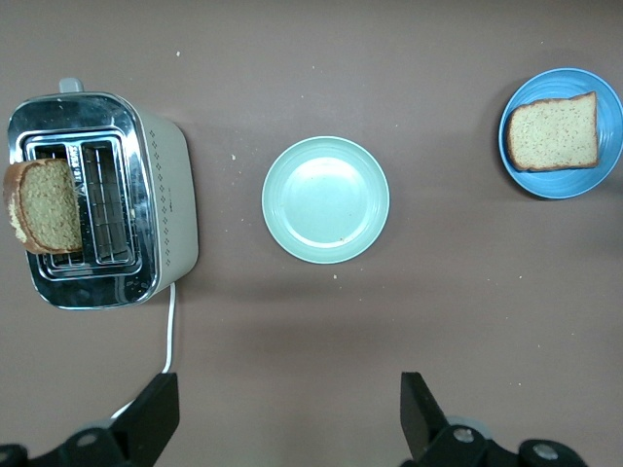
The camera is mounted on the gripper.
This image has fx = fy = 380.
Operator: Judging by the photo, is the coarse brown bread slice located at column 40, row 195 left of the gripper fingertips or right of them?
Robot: Left.
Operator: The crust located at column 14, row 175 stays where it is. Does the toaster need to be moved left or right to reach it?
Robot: Left.
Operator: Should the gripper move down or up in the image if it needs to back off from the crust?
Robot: Down.
